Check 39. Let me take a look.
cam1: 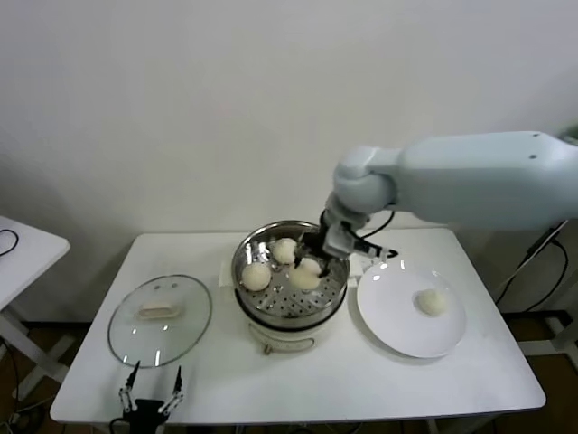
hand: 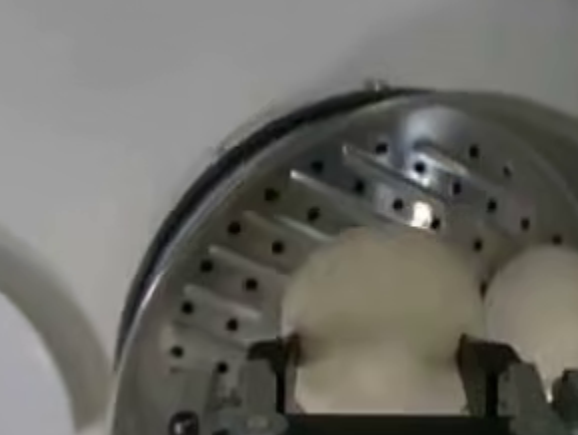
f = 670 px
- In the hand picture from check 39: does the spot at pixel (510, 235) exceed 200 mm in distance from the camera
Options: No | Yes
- Yes
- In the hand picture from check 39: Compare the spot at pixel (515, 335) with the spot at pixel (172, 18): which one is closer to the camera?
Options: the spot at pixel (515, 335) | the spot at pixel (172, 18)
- the spot at pixel (515, 335)
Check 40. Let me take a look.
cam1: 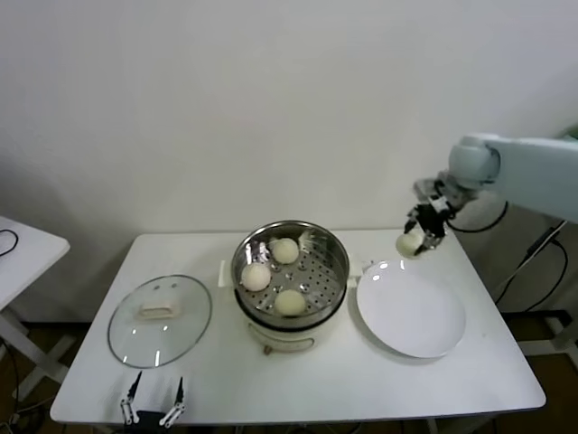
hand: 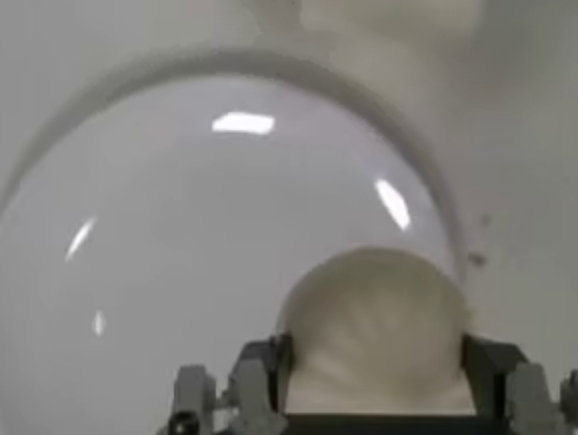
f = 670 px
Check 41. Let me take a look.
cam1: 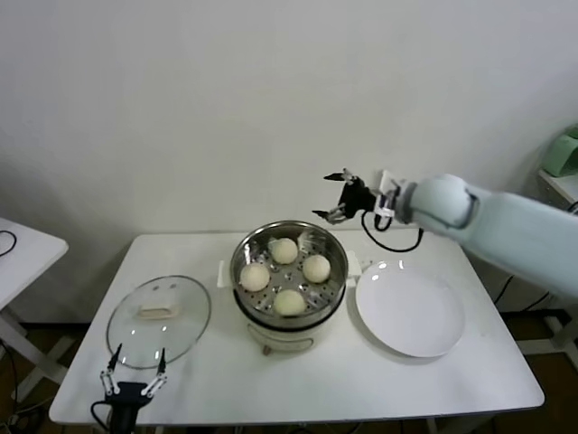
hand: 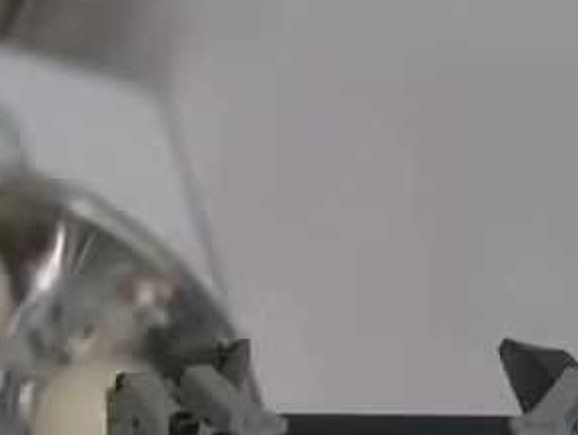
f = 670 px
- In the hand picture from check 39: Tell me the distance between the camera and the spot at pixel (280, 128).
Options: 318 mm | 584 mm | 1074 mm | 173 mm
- 318 mm
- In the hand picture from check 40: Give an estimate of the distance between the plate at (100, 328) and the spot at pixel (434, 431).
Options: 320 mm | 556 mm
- 320 mm
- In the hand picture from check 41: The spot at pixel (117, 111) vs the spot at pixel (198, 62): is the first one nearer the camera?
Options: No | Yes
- Yes
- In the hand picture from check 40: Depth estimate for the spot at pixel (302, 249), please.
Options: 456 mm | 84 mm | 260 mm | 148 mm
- 456 mm
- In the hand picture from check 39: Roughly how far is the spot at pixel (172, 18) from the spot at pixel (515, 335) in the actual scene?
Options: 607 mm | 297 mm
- 297 mm
